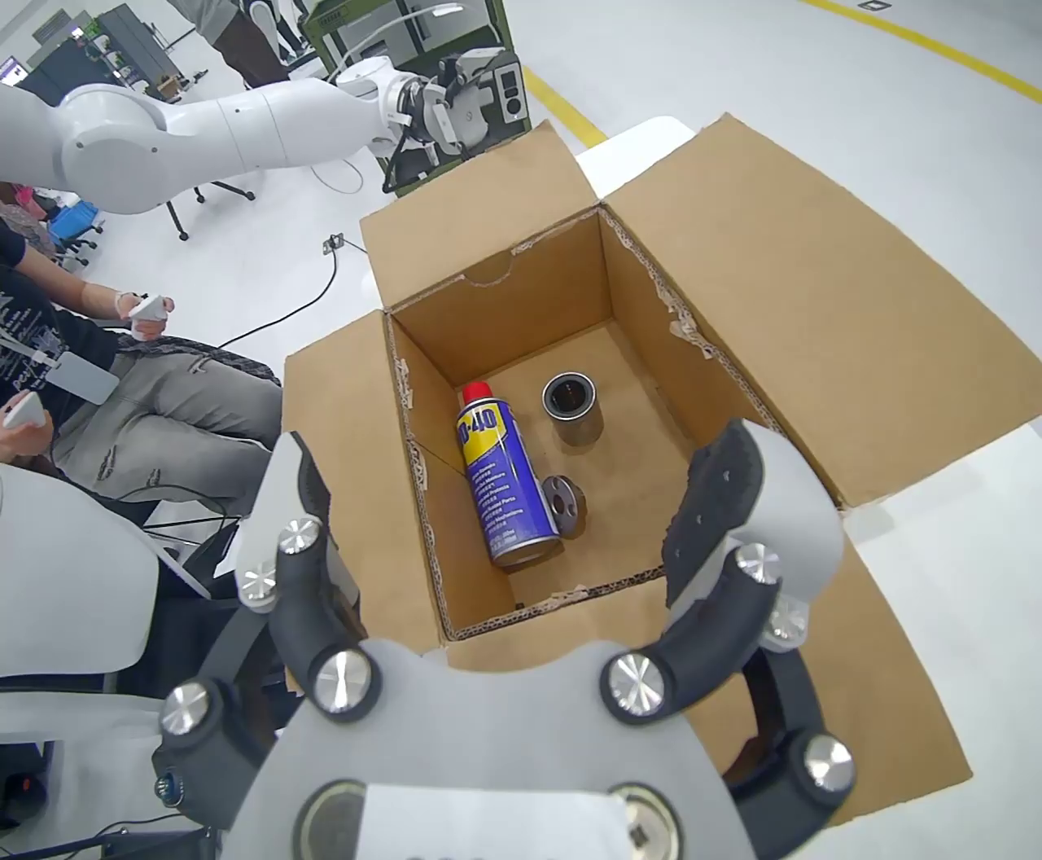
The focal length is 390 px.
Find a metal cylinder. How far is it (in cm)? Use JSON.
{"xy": [572, 407], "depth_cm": 39.6}
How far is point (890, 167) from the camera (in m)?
1.18
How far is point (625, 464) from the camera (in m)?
0.40
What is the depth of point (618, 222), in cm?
32.9
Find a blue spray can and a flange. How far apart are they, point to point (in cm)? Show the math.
Blue spray can: pixel (499, 477), depth ≈ 36.3 cm
Flange: pixel (569, 504), depth ≈ 36.2 cm
Gap across the image ≈ 7.0 cm
Depth gap = 36.3 - 36.2 = 0.1 cm
Distance = sqrt(gap across the image^2 + depth gap^2) = sqrt(7.0^2 + 0.1^2) = 7.0 cm
